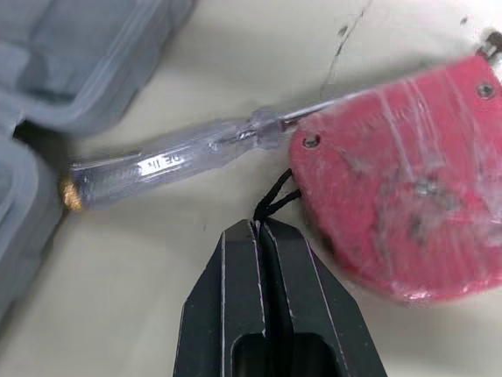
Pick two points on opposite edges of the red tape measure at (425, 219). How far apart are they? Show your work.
Real size ≈ 5.7 cm
Edge pixels: (382, 86), (452, 298)
Size in the image = √((452 − 382)² + (298 − 86)²) = 223 px
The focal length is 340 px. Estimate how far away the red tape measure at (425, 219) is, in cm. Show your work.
Distance = focal length × real size / size in the image = 340 × 5.7 / 223 = 8.7 cm
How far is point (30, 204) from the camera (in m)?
0.093
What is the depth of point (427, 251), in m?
0.080
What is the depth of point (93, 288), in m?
0.104
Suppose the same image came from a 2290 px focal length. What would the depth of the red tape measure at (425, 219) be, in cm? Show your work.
Distance = focal length × real size / size in the image = 2290 × 5.7 / 223 = 58.5 cm
